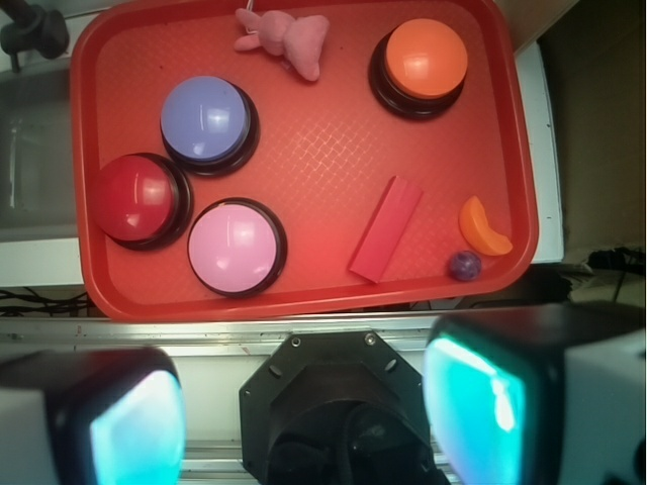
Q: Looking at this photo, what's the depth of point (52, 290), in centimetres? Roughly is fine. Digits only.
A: 33
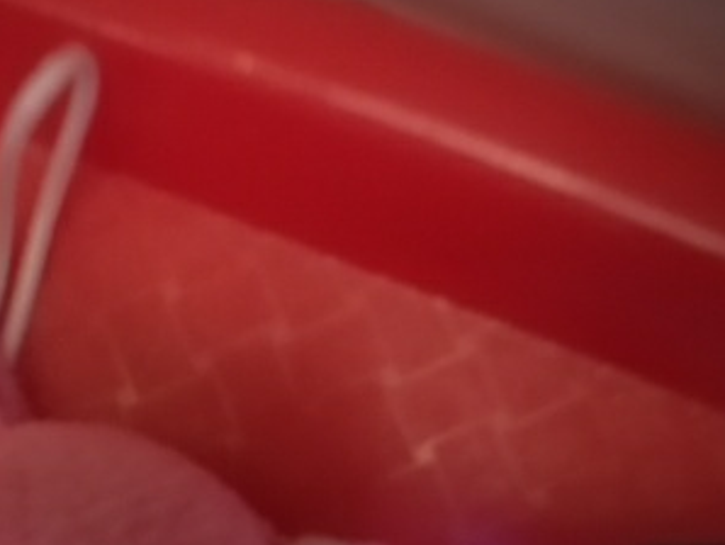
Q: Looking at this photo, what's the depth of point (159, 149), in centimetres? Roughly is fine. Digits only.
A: 8
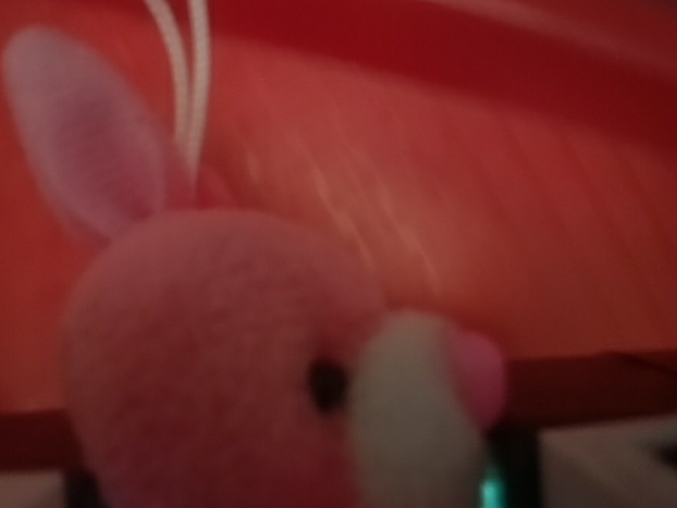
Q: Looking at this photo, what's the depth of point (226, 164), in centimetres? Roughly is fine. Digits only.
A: 9
